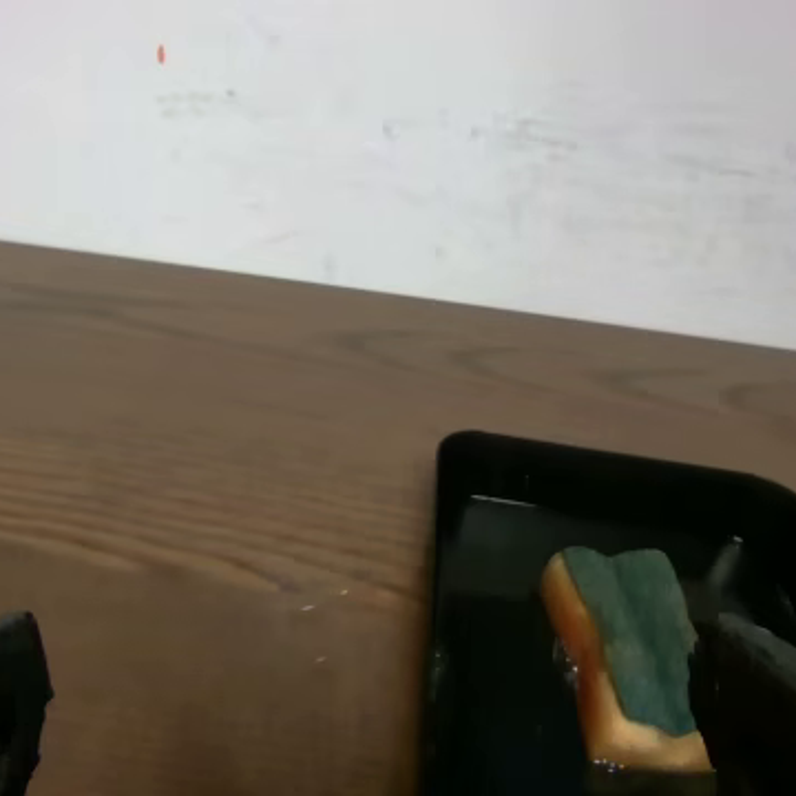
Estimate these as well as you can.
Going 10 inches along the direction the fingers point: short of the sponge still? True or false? false
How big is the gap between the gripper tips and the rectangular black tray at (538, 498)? 11.8 inches
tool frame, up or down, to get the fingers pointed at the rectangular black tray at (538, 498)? down
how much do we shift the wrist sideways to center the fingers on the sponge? 3.9 inches to the right
